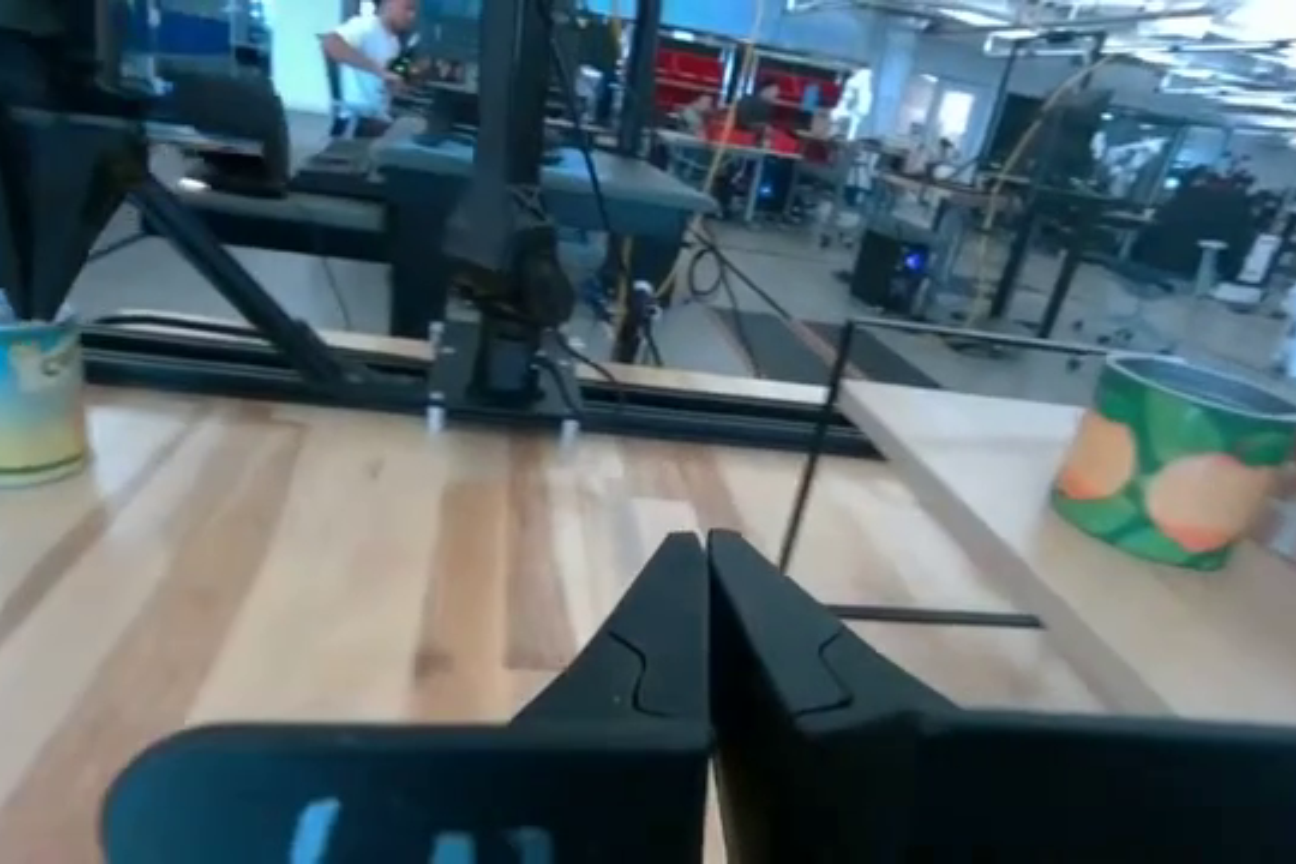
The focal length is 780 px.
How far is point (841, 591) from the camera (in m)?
0.49
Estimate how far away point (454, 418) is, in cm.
63.1
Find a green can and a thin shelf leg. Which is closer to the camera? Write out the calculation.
Green can: at (1170, 457), depth ≈ 26.1 cm
Thin shelf leg: at (810, 469), depth ≈ 42.5 cm
Compare the depths: 26.1 < 42.5
Closer to the camera: green can
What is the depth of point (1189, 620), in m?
0.24
